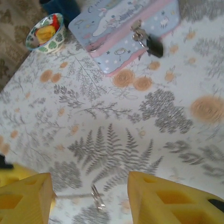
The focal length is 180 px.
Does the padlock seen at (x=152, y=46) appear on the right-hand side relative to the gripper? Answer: Yes
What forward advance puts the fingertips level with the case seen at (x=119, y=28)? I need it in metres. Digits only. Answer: 0.252
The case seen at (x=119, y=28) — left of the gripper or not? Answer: No
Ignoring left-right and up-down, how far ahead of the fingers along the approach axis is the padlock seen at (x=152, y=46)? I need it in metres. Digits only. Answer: 0.258
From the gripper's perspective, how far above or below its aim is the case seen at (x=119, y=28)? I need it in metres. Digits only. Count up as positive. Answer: +0.070
